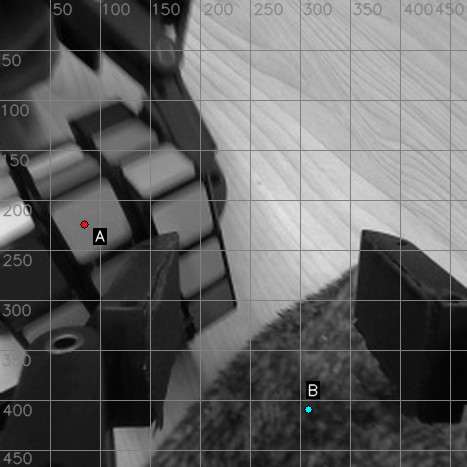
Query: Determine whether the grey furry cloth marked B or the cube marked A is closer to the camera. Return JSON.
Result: {"value": "cube"}
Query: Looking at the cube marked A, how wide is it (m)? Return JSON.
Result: {"value_m": 0.015}
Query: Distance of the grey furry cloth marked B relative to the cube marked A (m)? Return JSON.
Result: {"value_m": 0.081}
